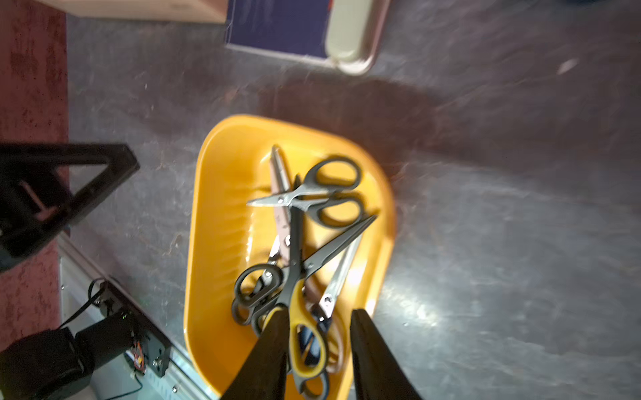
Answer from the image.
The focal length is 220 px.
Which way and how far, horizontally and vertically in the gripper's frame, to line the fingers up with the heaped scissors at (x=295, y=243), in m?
Shift 0.023 meters to the left and 0.048 meters down.
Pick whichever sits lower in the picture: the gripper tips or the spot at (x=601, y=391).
The spot at (x=601, y=391) is lower in the picture.
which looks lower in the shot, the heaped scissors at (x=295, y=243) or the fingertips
In the shot, the fingertips appear lower than the heaped scissors at (x=295, y=243).
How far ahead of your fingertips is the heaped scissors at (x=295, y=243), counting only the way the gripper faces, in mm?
About 117 millimeters.
